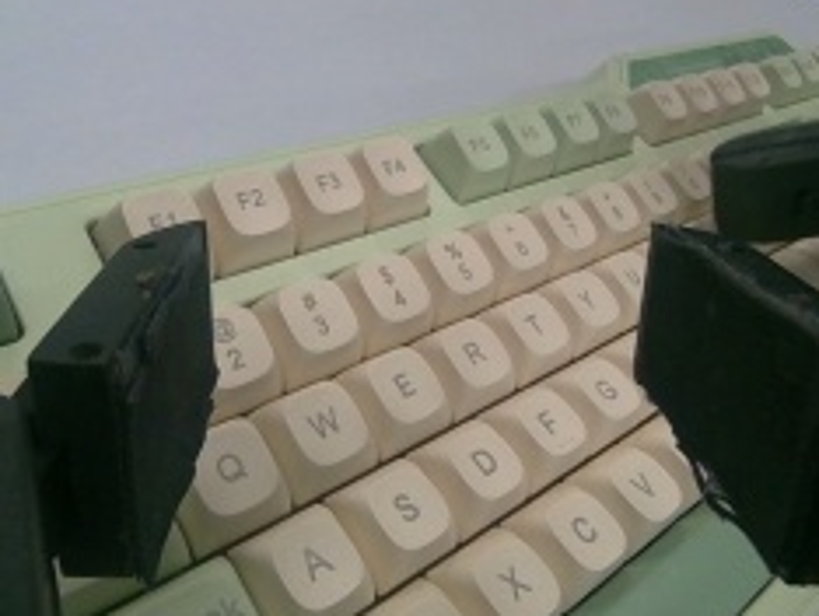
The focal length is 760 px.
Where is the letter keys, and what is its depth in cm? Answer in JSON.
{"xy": [397, 386], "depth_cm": 14.0}
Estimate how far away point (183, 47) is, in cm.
24.0
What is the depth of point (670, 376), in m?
0.096
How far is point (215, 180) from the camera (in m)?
0.148
